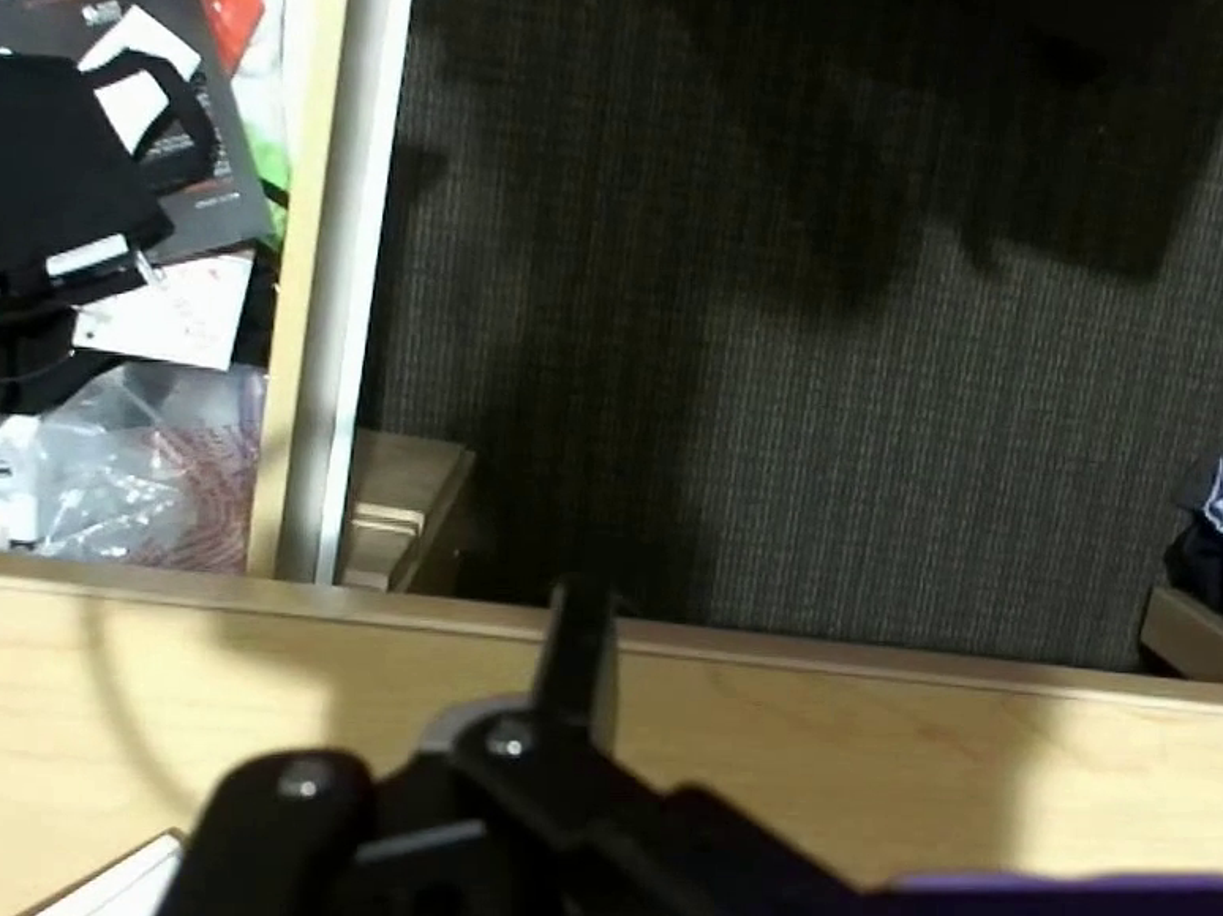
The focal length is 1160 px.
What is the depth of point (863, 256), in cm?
109.2
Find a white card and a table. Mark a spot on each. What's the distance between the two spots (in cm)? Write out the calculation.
White card: at (174, 315), depth ≈ 47.8 cm
Table: at (792, 747), depth ≈ 39.0 cm
Difference in the image plane ≈ 29.6 cm
Depth difference = 47.8 - 39.0 = 8.8 cm
Distance = sqrt(difference in the image plane^2 + depth difference^2) = sqrt(29.6^2 + 8.8^2) = 30.9 cm
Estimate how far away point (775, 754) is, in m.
0.390
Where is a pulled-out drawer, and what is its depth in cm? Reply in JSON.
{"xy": [307, 259], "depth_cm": 46.0}
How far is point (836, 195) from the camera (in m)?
1.076
